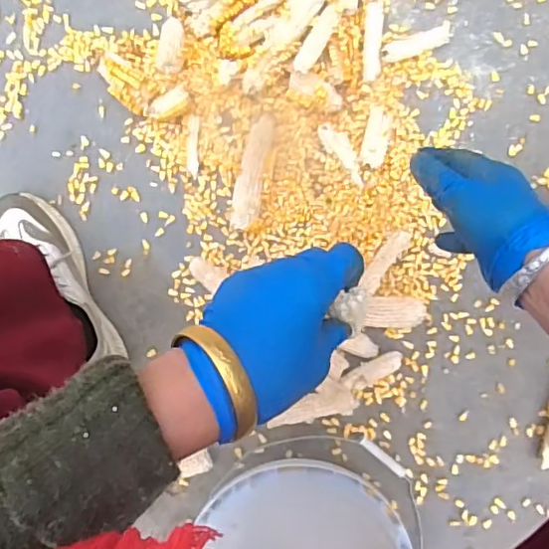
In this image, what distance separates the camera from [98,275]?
29.22 inches

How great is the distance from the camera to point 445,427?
0.760m

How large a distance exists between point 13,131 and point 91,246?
0.586 ft

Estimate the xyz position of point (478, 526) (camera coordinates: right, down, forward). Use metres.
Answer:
(0.279, 0.344, 0.762)

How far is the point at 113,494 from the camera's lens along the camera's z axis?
248mm

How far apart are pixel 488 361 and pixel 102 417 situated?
0.609 m

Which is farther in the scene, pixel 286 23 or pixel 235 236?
pixel 235 236

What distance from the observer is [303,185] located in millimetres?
727

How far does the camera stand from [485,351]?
29.18 inches

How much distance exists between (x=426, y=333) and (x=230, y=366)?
1.712 ft

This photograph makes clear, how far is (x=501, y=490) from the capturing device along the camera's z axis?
75.8 cm

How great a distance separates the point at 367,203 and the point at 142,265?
30.7 cm

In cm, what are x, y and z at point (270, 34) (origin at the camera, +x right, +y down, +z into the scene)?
(-0.5, -29.2, 67.9)

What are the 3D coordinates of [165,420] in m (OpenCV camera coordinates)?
(-0.052, 0.069, 0.265)

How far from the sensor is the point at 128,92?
0.701 meters

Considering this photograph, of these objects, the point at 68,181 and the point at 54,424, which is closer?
the point at 54,424

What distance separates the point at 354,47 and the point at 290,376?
54.8cm

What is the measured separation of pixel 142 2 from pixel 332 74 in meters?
0.260

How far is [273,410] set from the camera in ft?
0.954

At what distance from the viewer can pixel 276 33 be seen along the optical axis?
67.7cm

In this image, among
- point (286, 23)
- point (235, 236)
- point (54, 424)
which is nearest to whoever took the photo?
point (54, 424)

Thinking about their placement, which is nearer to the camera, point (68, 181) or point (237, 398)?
point (237, 398)

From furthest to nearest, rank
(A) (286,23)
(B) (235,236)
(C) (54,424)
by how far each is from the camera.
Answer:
1. (B) (235,236)
2. (A) (286,23)
3. (C) (54,424)
